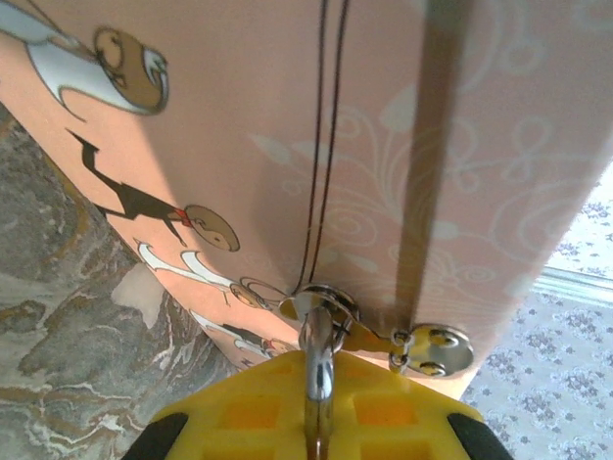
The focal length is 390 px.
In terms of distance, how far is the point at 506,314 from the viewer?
0.204 feet

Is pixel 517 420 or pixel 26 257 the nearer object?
pixel 26 257

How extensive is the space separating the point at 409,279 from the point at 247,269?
0.036 metres

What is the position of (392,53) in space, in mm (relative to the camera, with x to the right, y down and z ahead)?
(8, -17, 36)

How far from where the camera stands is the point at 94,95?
0.174 feet

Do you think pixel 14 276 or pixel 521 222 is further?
pixel 14 276

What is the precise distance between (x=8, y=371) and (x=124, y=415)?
0.141 ft

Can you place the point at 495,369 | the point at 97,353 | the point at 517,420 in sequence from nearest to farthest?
the point at 97,353
the point at 517,420
the point at 495,369

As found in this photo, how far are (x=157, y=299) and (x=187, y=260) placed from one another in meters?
0.029

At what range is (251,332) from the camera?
12.1 centimetres

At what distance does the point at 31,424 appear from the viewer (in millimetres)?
82

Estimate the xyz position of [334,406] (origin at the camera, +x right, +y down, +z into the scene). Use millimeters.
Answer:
(5, 30, 66)

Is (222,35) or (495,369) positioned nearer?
(222,35)

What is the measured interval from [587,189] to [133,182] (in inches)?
2.68

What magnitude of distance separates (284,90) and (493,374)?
2.556 feet

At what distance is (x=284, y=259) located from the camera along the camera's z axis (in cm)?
7.3

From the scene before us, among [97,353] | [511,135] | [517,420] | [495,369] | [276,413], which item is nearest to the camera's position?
[511,135]

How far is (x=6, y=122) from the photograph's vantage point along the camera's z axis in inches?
2.60

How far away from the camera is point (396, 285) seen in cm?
6.4

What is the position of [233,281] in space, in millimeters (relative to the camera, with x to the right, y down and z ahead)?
(-17, 12, 92)

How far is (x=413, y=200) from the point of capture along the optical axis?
0.160 feet

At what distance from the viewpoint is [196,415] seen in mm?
64

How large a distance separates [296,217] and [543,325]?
82.0 centimetres
